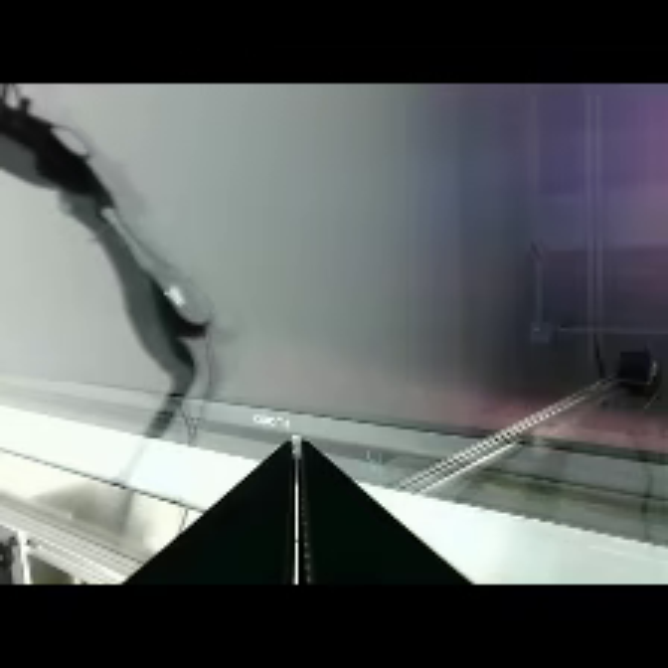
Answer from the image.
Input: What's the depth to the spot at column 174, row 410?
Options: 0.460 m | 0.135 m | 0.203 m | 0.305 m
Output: 0.460 m
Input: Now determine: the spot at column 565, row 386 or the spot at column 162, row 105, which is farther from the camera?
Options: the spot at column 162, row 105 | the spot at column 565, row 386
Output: the spot at column 162, row 105
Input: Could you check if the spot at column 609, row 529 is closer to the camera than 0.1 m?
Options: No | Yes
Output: No
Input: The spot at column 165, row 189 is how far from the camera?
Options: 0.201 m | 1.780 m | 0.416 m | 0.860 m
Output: 0.416 m
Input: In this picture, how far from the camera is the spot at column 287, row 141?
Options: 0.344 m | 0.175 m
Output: 0.344 m
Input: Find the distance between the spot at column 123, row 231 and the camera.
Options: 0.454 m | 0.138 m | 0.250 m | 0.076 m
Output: 0.454 m
